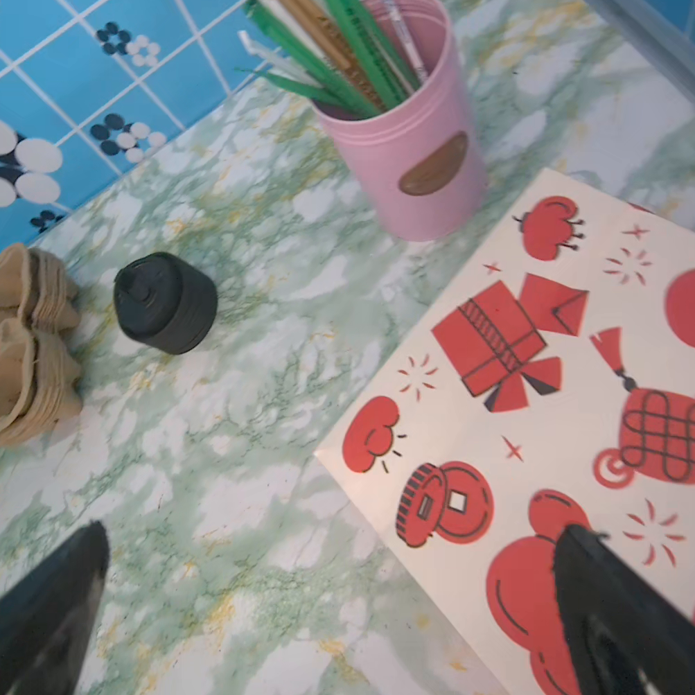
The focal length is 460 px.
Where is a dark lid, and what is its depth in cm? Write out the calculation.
Position in the image: (148, 281)
Edges: (140, 259), (158, 332)
Apparent size = √((158 − 140)² + (332 − 259)²) = 75 px
Actual size ≈ 7.5 cm
Distance = focal length × actual size ÷ apparent size = 460 × 7.5 ÷ 75 = 46.0 cm
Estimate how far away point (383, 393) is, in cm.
26.4
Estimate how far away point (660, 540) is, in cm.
18.8
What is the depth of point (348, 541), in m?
0.353
